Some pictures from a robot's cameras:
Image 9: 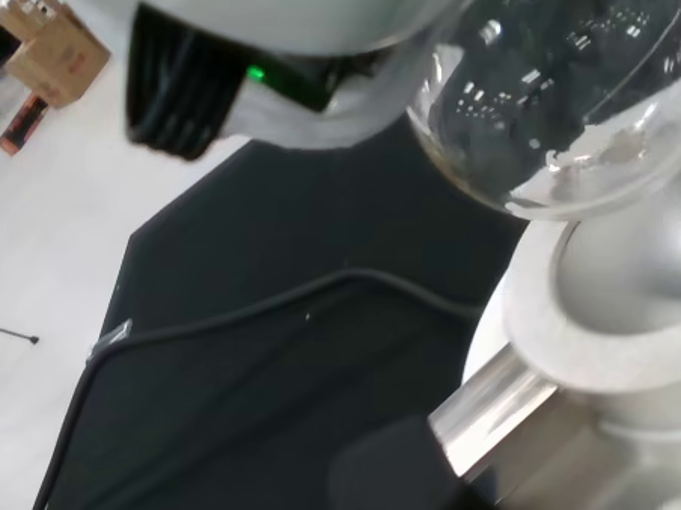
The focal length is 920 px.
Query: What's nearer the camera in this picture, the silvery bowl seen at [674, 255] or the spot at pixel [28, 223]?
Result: silvery bowl seen at [674, 255]
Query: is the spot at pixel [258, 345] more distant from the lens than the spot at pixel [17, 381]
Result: No
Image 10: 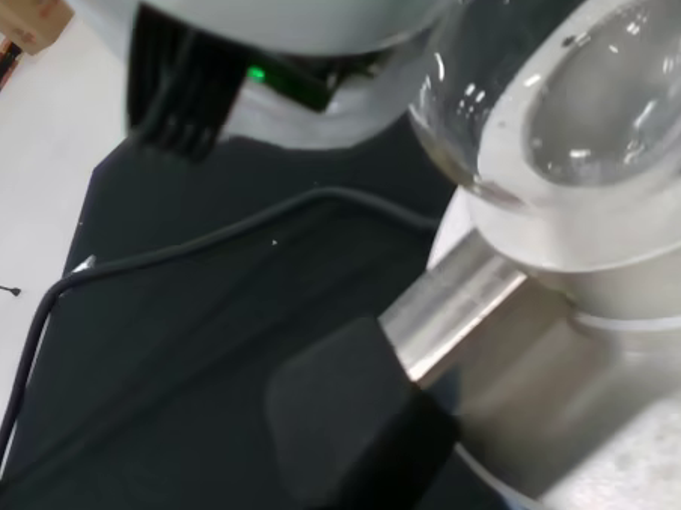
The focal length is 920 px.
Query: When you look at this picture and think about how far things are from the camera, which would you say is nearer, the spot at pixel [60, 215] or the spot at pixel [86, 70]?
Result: spot at pixel [60, 215]
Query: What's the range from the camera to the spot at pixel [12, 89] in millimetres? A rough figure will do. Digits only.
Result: 4666
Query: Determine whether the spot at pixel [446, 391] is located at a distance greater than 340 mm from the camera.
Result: No
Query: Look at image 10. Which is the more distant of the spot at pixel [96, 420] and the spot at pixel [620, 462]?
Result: spot at pixel [96, 420]
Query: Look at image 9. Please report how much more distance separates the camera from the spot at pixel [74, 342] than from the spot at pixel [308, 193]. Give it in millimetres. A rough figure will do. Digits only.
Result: 2208
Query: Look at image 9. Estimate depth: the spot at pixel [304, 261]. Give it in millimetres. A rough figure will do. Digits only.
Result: 551
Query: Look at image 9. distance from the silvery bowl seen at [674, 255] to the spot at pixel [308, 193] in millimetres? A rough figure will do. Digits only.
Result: 423
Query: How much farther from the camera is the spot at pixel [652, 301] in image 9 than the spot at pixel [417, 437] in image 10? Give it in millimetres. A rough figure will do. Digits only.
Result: 32
